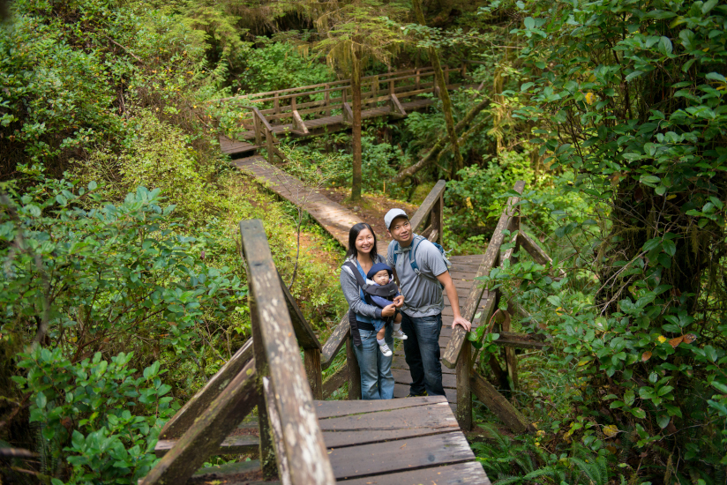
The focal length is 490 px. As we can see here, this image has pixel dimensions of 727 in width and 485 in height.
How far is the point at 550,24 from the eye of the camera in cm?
286

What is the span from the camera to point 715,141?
254 cm

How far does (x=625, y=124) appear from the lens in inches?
111

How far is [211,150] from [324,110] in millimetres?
8689

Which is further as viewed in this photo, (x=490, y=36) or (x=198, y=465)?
(x=490, y=36)

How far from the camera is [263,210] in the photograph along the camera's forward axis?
34.0 ft

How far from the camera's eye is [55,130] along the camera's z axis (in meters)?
7.07

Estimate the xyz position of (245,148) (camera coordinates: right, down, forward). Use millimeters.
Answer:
(-4034, -3218, 16719)

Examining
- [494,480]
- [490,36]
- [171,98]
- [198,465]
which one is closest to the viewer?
[198,465]

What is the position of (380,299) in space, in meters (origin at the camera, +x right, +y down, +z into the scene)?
(0.14, 0.45, 3.87)

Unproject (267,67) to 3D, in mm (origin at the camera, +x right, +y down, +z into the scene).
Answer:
(-4256, -7786, 21703)

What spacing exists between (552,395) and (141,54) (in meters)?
8.67

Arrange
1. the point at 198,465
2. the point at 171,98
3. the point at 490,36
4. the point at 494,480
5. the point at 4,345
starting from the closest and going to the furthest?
the point at 198,465 < the point at 4,345 < the point at 494,480 < the point at 171,98 < the point at 490,36

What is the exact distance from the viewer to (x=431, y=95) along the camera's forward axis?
1861 cm

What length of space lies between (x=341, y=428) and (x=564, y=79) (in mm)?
2469

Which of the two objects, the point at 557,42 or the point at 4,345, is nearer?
the point at 4,345

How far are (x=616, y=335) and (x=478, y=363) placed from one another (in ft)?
12.5

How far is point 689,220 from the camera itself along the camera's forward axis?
9.35 feet

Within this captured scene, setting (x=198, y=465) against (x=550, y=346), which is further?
(x=550, y=346)

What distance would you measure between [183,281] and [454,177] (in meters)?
11.8

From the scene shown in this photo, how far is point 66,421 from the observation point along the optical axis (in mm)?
2367

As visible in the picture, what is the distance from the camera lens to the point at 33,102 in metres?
6.60

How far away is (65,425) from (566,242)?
656 cm
